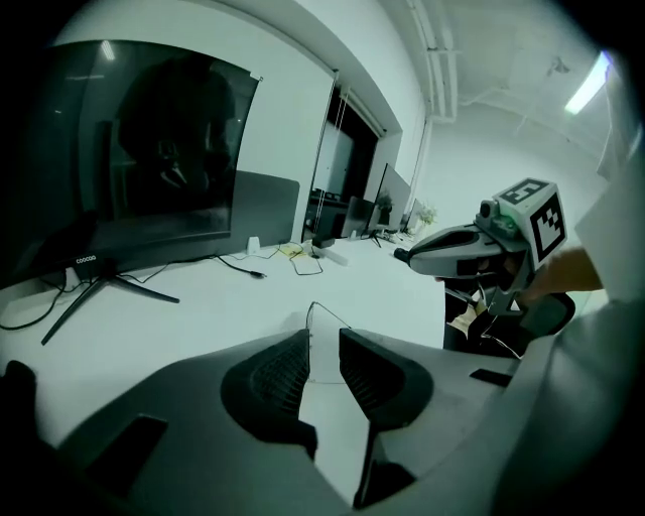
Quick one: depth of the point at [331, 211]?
It's roughly 130.3 cm from the lens.

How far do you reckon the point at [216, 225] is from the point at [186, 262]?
My estimate is 18.1 cm.

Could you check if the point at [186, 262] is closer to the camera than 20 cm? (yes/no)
No

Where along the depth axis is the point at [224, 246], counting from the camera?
Estimated at 41.9 cm.

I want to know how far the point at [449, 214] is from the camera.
211.8 cm.

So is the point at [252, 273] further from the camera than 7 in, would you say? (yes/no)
Yes

